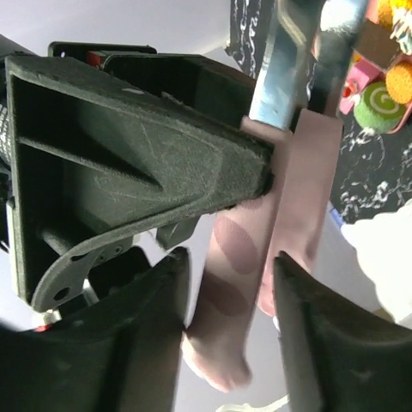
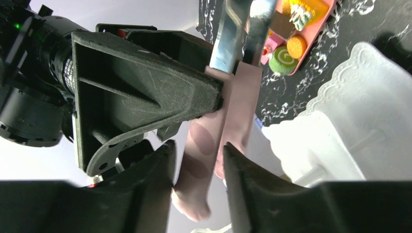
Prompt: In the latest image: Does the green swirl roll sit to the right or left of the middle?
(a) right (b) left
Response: (a)

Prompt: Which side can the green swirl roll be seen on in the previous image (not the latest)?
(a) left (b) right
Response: (b)

